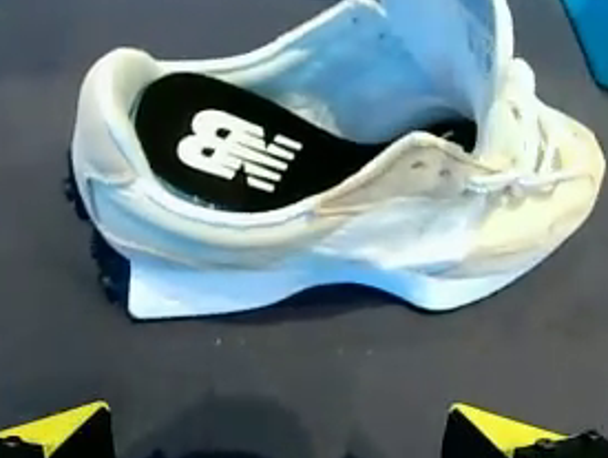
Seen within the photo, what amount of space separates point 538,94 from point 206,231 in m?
0.308

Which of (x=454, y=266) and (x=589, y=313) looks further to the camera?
(x=589, y=313)

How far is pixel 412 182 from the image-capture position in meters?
0.155

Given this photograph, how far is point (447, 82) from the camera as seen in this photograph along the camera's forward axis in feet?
0.632

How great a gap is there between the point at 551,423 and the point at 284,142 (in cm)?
20.8

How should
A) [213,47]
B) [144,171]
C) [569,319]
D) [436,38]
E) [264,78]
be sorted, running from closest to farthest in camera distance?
[144,171] → [436,38] → [264,78] → [569,319] → [213,47]

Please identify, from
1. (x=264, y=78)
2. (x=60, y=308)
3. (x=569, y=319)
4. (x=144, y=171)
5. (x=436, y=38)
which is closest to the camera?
(x=144, y=171)

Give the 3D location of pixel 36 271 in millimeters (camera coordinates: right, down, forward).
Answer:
(-146, 22, 224)

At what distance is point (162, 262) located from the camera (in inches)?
7.19

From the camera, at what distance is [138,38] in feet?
1.015

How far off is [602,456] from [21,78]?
37.3 centimetres

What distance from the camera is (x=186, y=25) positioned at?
32.0 cm

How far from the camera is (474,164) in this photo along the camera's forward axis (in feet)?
0.528

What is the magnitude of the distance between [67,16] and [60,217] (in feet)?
0.635

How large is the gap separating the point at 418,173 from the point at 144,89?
103 millimetres

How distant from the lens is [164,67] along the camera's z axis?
0.173 metres

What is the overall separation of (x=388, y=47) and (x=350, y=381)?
0.514ft

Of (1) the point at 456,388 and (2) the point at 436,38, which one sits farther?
(1) the point at 456,388

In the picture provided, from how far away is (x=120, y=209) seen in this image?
153 mm

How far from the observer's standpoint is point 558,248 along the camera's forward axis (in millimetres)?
270

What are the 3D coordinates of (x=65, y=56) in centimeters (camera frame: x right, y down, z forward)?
(-17.5, -13.0, 29.6)

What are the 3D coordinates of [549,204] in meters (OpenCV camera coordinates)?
(0.126, -0.013, 0.216)

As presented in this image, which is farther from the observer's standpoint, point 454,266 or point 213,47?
point 213,47
